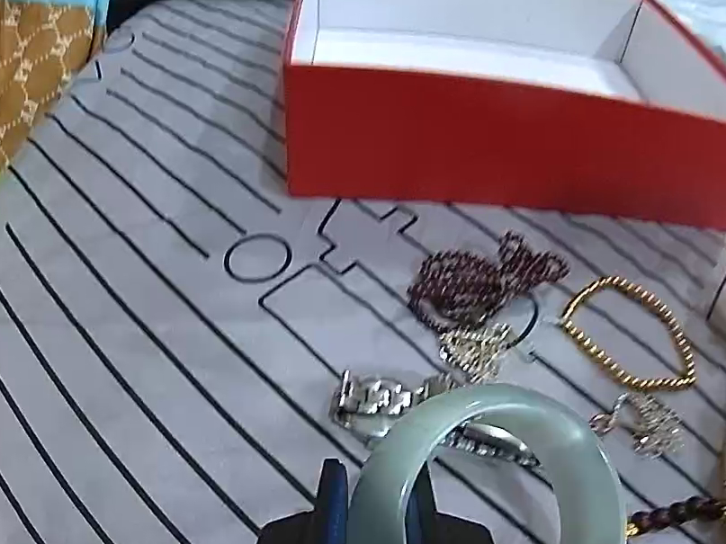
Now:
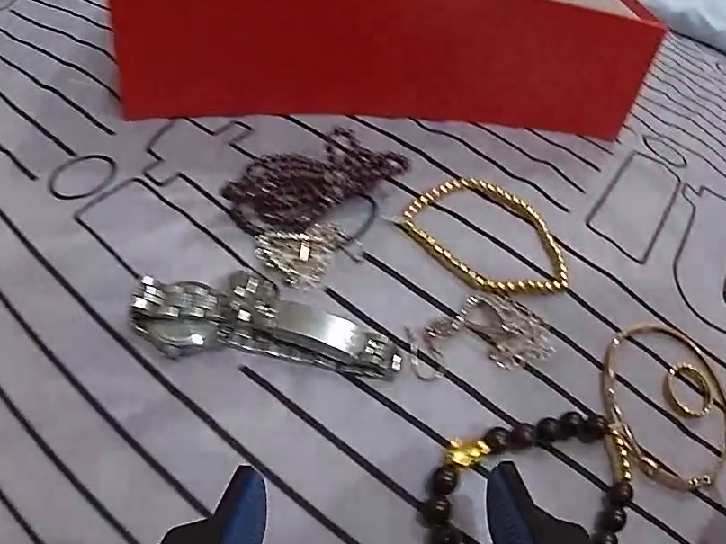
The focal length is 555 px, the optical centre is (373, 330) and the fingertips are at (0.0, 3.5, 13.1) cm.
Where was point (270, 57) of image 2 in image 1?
[438, 153]
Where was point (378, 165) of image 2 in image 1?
[540, 267]
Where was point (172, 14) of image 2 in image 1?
[347, 105]
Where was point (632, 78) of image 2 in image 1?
out of view
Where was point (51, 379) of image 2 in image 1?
[260, 470]
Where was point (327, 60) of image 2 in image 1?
[490, 159]
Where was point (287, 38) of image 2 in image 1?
[457, 137]
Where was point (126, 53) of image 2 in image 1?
[294, 134]
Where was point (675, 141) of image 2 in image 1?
out of view
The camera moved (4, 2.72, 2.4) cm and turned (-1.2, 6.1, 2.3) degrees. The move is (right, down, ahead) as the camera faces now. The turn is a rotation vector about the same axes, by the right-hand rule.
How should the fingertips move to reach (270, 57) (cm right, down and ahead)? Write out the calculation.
Same point in image 1: (438, 153)
Lens distortion: too large to triangulate
Estimated depth: about 18.9 cm
Right of the camera: about -3.9 cm
Down from the camera: about -10.3 cm
Offset = (right, down, depth) - fingertips = (-3.9, -10.3, 18.9) - (0.0, 3.5, 13.1) = (-3.9, -13.8, 5.8) cm
Is that point where the fingertips would close? no
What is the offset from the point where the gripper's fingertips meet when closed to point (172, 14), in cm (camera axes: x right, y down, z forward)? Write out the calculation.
Same point in image 1: (347, 105)
Lens distortion: too large to triangulate
Estimated depth: about 16.7 cm
Right of the camera: about -7.3 cm
Down from the camera: about -11.4 cm
Offset = (right, down, depth) - fingertips = (-7.3, -11.4, 16.7) - (0.0, 3.5, 13.1) = (-7.3, -14.9, 3.6) cm
Is that point where the fingertips would close? no
